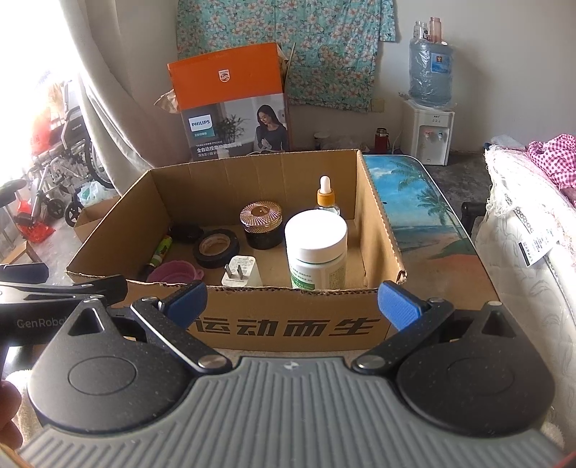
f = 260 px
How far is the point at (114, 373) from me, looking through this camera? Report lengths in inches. Depth: 1.8 inches.
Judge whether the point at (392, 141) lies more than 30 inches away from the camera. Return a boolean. true
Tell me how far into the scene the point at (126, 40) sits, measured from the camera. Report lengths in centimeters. Roughly 96.4 centimeters.
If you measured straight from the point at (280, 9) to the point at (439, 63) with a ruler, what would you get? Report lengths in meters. 0.977 meters or so.
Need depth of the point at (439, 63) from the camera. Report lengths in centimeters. I'd say 112.6 centimeters.
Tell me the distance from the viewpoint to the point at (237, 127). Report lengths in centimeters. Close to 108.0 centimeters.
